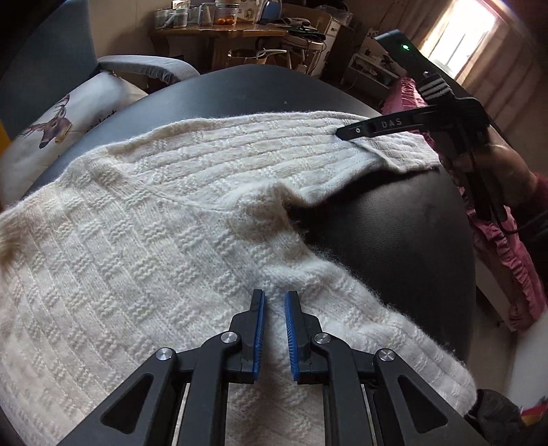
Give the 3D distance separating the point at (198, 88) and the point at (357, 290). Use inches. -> 13 in.
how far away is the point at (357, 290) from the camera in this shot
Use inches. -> 5 in.
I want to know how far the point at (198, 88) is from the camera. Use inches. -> 9 in.
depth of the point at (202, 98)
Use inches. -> 9 in.
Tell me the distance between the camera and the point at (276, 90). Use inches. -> 11 in.
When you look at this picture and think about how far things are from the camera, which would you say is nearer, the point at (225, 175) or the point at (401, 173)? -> The point at (225, 175).
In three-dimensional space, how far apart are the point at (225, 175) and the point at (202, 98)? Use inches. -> 6 in.
